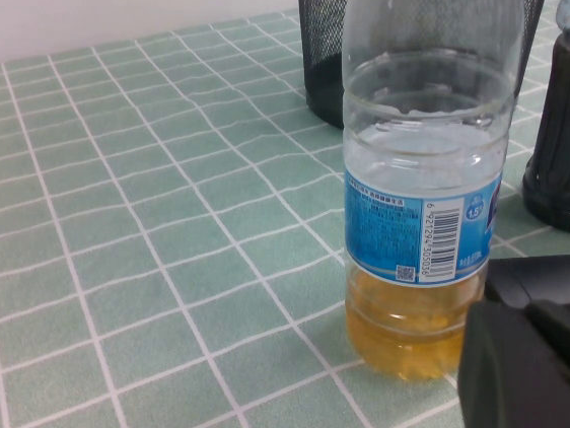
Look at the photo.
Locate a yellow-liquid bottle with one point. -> <418, 219>
